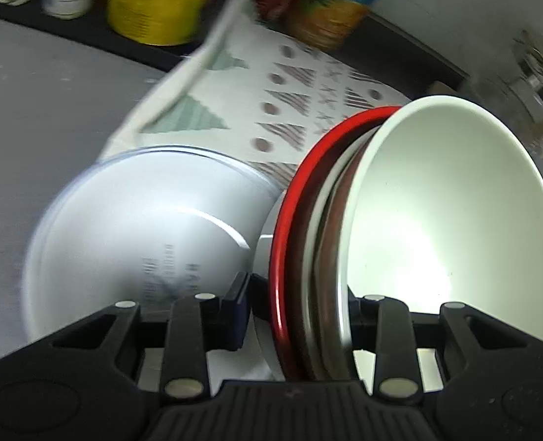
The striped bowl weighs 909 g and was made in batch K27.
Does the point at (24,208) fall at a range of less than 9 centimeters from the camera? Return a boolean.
false

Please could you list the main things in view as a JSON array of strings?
["striped bowl", "round white dish", "triangle-patterned cloth", "grey surface", "black gripper fingers", "yellow and black object", "red object"]

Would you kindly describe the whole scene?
A close-up view shows black gripper fingers at a tilted bowl with red, cream and brown bands and a pale interior. A round white dish lies to its left, and a cloth with a triangle pattern is behind them on a grey surface. Other items, including something yellow and black and something red, are partly visible along the top edge.

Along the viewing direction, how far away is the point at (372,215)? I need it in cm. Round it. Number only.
18

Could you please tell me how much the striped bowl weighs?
909 g

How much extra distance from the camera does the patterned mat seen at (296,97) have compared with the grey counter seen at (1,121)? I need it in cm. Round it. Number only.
13

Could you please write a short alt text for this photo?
A black gripper is at a striped bowl with a pale interior, next to a round white dish.

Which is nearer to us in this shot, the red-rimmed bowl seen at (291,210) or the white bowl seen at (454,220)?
red-rimmed bowl

